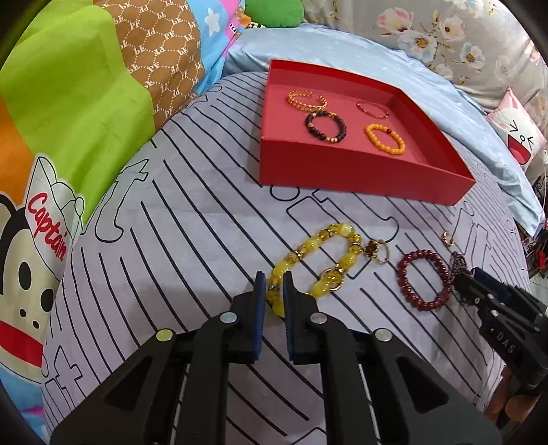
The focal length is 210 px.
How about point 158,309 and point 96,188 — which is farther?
point 96,188

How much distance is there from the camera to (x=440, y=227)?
6.93 inches

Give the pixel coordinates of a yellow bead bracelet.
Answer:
(343, 228)

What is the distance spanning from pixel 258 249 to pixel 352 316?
0.083 meters

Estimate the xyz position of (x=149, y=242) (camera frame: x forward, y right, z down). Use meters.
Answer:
(0.141, -0.095, 0.015)

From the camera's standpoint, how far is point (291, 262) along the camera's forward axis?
0.145m

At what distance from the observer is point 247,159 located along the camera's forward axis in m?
0.194

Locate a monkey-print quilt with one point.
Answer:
(69, 120)

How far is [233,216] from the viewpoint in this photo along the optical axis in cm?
16.1

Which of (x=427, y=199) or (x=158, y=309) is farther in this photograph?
(x=427, y=199)

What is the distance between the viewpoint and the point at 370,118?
274mm

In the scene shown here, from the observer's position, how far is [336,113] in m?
0.264

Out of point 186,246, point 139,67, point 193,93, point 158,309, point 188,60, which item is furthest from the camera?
point 193,93

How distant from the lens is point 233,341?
0.065m

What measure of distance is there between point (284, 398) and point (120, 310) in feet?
0.412

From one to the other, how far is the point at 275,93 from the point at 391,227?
0.249 metres

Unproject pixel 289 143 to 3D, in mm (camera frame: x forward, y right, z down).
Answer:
(138, 11, -55)

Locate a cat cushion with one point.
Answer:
(521, 137)

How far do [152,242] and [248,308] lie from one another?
0.102 m

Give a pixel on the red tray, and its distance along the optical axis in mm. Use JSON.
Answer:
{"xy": [360, 171], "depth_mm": 159}

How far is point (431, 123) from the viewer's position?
216mm
